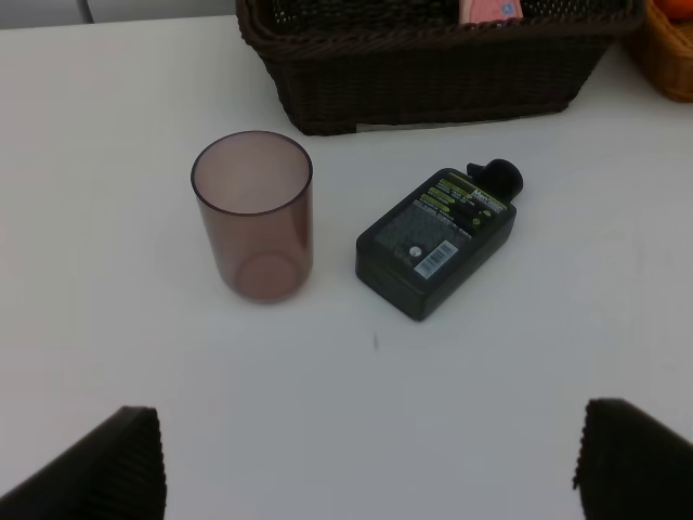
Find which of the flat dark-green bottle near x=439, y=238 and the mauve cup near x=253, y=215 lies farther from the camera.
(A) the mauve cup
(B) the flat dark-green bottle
B
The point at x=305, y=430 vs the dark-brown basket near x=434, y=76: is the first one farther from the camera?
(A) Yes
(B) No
B
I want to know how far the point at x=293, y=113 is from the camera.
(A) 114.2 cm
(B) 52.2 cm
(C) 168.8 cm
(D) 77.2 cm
B
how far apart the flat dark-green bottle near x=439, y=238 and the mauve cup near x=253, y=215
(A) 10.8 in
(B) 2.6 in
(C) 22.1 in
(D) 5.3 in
D
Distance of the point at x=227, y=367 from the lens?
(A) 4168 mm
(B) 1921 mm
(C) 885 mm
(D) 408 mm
D
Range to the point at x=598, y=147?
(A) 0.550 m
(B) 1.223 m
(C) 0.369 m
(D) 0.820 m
A
